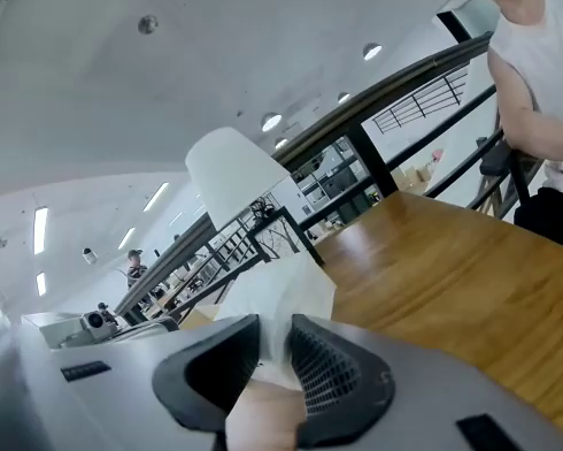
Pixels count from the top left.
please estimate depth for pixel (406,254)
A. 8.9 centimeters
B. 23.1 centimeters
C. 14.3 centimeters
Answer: B.
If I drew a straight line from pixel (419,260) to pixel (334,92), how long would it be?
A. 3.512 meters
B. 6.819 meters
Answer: B.
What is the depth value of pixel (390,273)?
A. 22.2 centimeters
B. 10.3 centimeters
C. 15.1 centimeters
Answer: A.
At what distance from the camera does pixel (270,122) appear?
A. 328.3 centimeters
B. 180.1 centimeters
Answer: A.
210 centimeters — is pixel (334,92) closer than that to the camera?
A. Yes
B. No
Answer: B.
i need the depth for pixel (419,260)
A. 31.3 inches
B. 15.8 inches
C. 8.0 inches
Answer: C.
